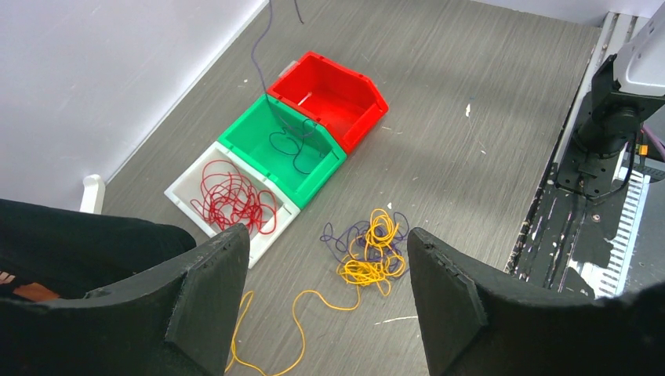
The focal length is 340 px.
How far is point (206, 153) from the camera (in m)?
0.561
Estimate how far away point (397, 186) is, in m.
0.567
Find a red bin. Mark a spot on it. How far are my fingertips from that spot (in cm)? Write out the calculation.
Where the fingertips would meet: pixel (326, 230), depth ≈ 14.9 cm
Red bin: pixel (333, 94), depth ≈ 66.9 cm
Forward = object depth − fingertip depth = 66.9 − 14.9 = 52.0 cm
Right of the fingertips ≈ 0.6 cm
Down from the fingertips ≈ -20.7 cm
Total distance = √(forward² + right² + down²) = √(52.0² + 0.6² + (-20.7)²) = 56.0 cm
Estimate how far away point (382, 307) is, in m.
0.489
